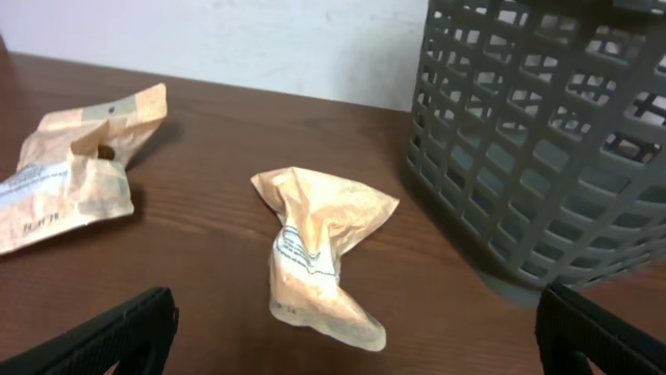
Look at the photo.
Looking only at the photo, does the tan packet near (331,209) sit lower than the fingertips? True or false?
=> False.
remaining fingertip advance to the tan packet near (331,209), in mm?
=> About 189 millimeters.
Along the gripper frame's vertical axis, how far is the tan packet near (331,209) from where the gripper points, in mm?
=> 76 millimeters down.
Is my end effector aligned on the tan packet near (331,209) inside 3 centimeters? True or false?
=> False.
